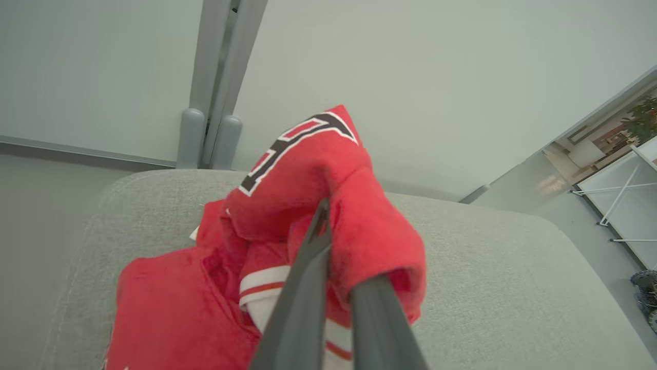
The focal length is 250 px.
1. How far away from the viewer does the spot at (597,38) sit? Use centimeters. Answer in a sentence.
The spot at (597,38) is at a depth of 50.6 cm.
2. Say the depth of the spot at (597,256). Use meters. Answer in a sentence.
The distance from the camera to the spot at (597,256) is 2.199 m.
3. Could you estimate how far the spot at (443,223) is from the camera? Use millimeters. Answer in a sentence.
The depth of the spot at (443,223) is 423 mm.
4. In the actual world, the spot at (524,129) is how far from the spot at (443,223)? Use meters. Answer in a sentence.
From the spot at (524,129) to the spot at (443,223) it is 0.548 m.
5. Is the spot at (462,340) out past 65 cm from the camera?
no
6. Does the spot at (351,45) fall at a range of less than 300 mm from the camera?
no
